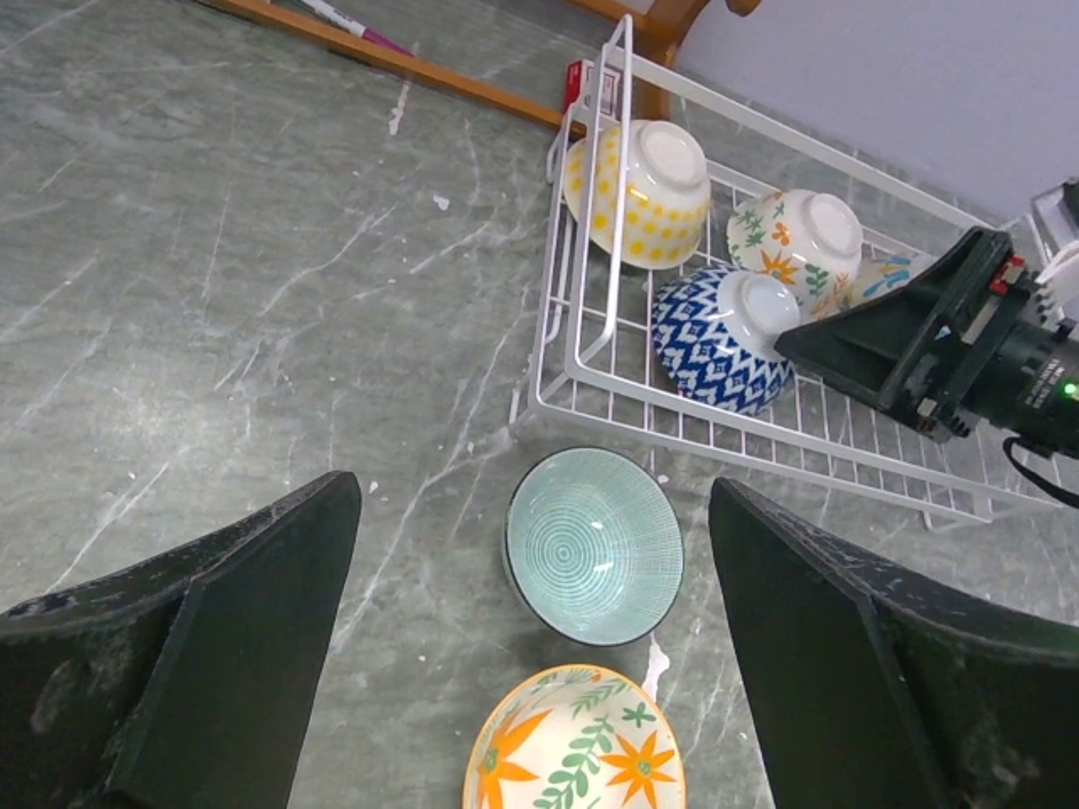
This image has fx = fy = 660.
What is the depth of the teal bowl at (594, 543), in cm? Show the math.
Physical size ≈ 11.1 cm
Edge pixels: (594, 449), (594, 644)
Size in the image = 644 - 449 = 195 px
Depth = focal length × physical size / size in the image = 660 × 11.1 / 195 = 37.6 cm
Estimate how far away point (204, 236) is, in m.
0.407
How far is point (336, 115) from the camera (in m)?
0.480
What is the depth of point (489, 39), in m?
0.571
